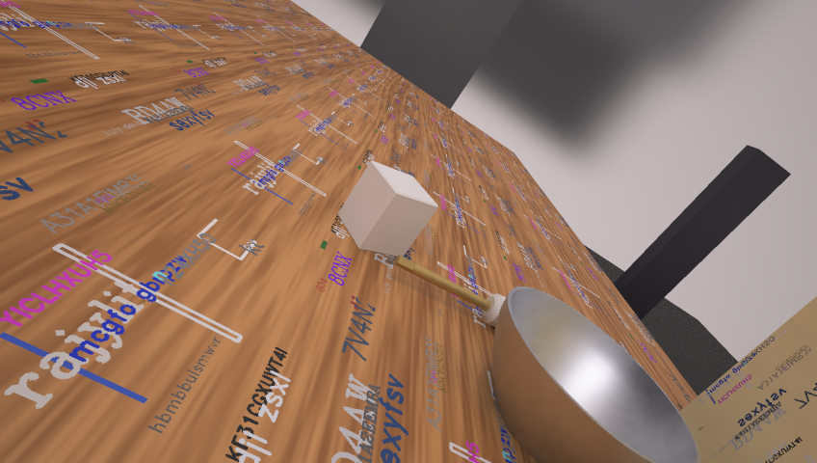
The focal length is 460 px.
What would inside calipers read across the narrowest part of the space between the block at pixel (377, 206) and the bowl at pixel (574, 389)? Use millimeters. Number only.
70
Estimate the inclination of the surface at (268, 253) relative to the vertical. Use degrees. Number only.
90
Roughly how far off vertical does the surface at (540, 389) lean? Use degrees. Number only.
17
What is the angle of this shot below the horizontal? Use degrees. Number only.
20
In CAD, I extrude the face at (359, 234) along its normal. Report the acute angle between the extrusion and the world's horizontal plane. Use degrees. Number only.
0
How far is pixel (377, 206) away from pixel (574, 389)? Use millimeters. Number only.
143
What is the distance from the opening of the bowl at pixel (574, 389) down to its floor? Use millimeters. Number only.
42
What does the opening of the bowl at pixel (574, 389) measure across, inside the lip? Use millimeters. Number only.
96
